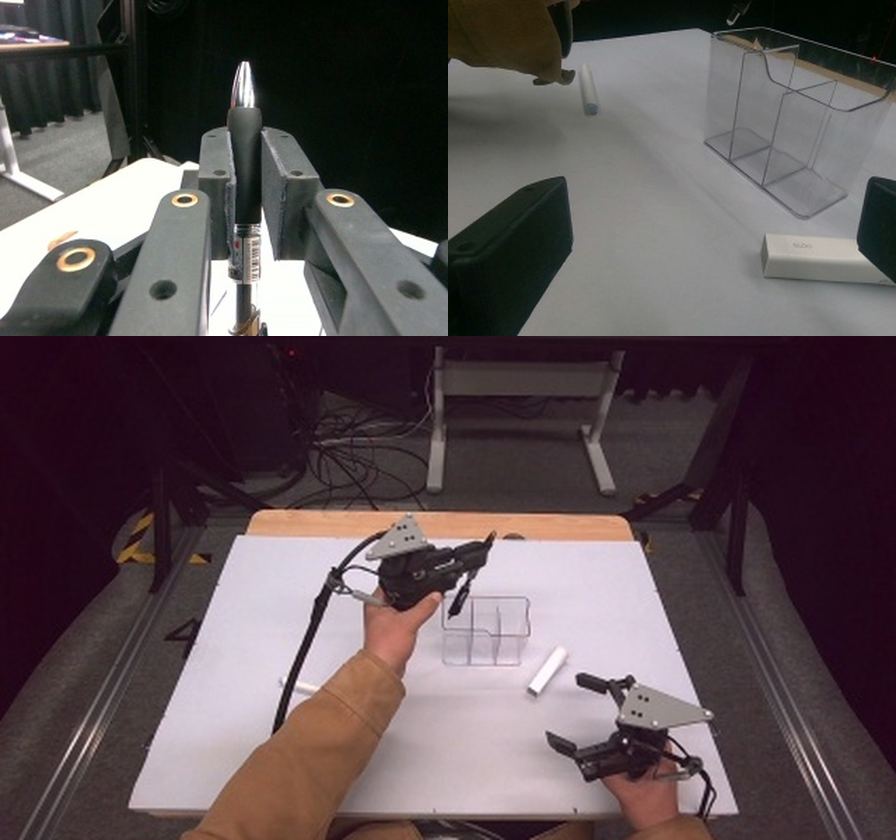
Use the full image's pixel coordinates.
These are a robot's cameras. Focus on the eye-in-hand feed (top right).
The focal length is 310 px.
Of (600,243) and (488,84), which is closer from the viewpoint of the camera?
(600,243)

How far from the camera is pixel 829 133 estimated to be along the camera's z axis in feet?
0.57

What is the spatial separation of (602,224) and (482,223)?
0.15m

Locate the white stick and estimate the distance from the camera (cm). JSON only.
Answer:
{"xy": [588, 91], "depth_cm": 37.4}

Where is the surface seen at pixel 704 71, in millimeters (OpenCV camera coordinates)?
(52, -152, 473)

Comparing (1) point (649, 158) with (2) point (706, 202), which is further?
(1) point (649, 158)

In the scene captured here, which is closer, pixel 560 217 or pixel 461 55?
pixel 560 217

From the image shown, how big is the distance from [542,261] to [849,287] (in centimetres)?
17.3

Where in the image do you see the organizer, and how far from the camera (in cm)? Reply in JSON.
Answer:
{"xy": [839, 133], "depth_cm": 17.4}

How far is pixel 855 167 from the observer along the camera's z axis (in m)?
0.21

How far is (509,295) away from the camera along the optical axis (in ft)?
0.20

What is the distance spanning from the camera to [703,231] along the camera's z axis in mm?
207

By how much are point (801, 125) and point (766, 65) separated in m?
0.05

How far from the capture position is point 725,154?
270mm

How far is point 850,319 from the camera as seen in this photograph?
0.16 m

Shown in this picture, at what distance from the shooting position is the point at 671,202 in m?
0.23

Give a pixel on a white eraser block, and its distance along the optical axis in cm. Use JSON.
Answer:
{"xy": [814, 258], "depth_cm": 16.6}

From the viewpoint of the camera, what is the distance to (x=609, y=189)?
24.2cm

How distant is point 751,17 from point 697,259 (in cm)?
149.3

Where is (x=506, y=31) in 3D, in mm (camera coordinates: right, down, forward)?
(-133, -109, 246)
